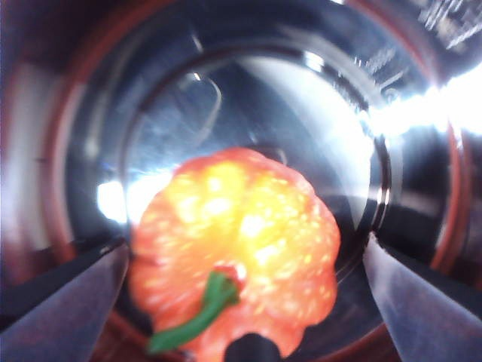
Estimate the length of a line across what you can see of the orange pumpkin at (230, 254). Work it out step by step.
True span: about 6.1 cm
Edge pixels: (157, 193), (313, 324)
Apparent span = sqrt((313 - 157)^2 + (324 - 193)^2) = 204 px
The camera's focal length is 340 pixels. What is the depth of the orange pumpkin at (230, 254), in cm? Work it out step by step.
Depth = focal length * true span / apparent span = 340 * 6.1 / 204 = 10.2 cm
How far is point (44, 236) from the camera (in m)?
0.117
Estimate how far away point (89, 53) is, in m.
0.120
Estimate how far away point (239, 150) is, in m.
0.120
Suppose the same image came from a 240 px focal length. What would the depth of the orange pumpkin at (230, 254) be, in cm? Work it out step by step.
Depth = focal length * true span / apparent span = 240 * 6.1 / 204 = 7.2 cm
